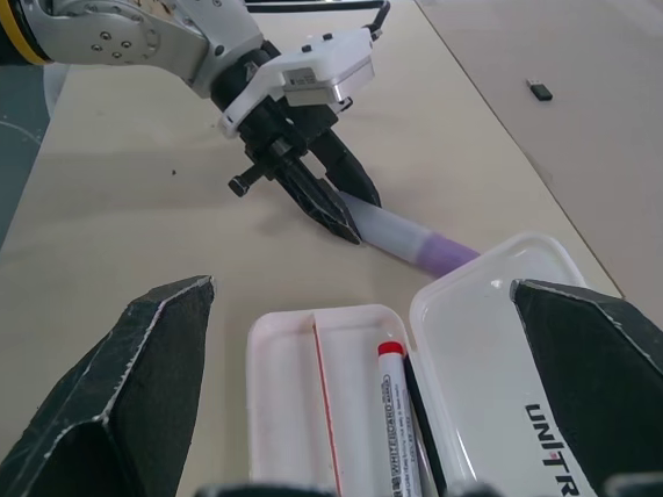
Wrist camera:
**Question:** Work out how far the red marker at <389, 426> is from the camera's viewpoint.
**Answer:** From the lens, the red marker at <389, 426> is about 22.6 centimetres away.

**Question:** At what distance from the camera does point <583, 336> appear?
**Answer:** Point <583, 336> is at a depth of 7.8 centimetres.

**Question:** How far back from the lens is point <575, 350>?
**Answer:** The estimated depth of point <575, 350> from the camera is 8.1 centimetres.

**Question:** Which one is deeper in the image, point <228, 189> or point <361, 314>?
**Answer:** Of the two, point <361, 314> and point <228, 189>, the farther is point <228, 189>.

**Question:** Checking: how far is point <279, 227> from my camera right now?
**Answer:** Relative to the camera, point <279, 227> sits at a depth of 31.7 centimetres.

**Question:** depth of point <502, 256>
**Answer:** Relative to the camera, point <502, 256> sits at a depth of 23.6 centimetres.

**Question:** How far from the camera would you say point <164, 346> is?
**Answer:** Relative to the camera, point <164, 346> sits at a depth of 7.4 centimetres.

